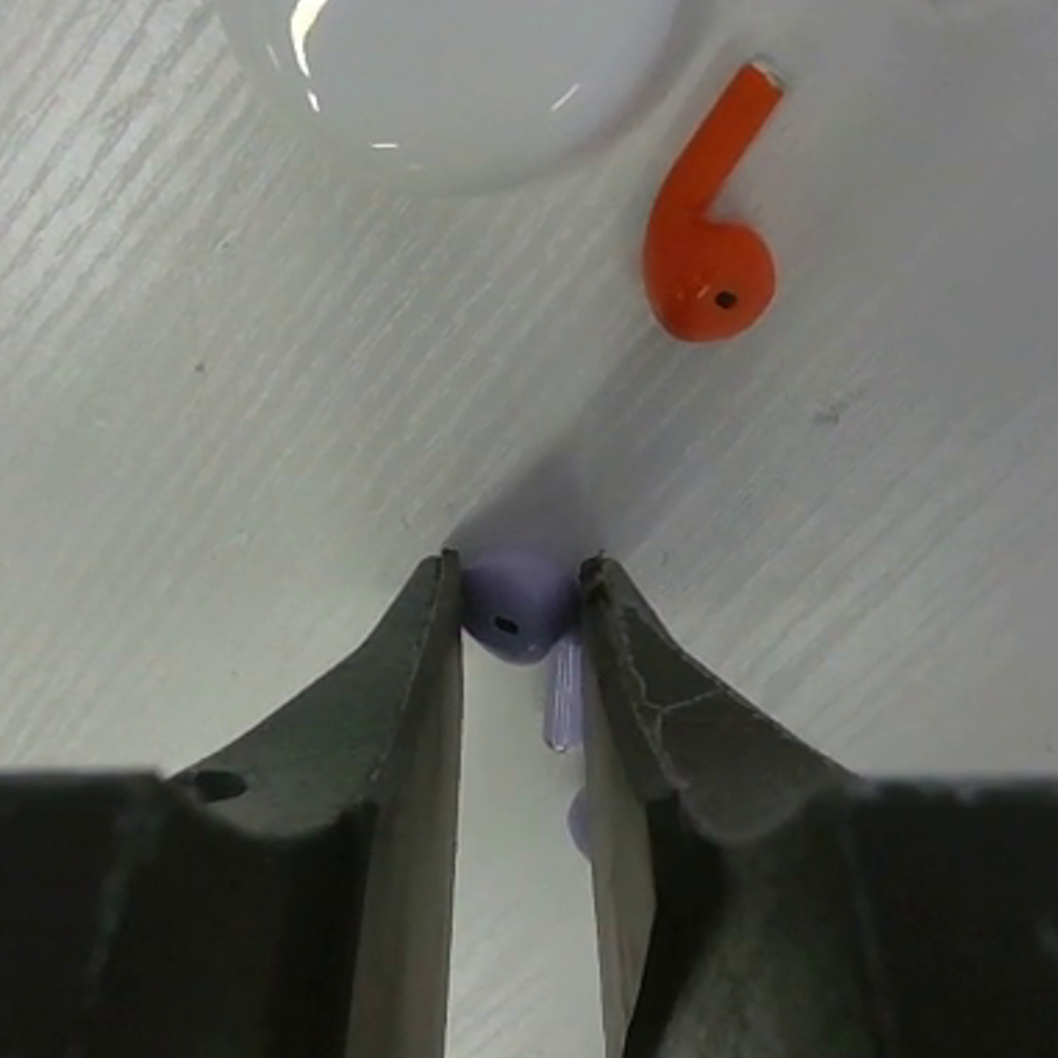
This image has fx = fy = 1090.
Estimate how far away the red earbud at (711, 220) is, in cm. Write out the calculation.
Physical span: about 2.8 cm
Opposite edges: (705, 341), (718, 100)
Span in pixels = sqrt((718 - 705)^2 + (341 - 100)^2) = 241 px
Depth = focal length * physical span / span in pixels = 1090 * 2.8 / 241 = 12.7 cm
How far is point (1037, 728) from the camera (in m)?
0.160
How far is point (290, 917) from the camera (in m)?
0.048
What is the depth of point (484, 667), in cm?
15.7
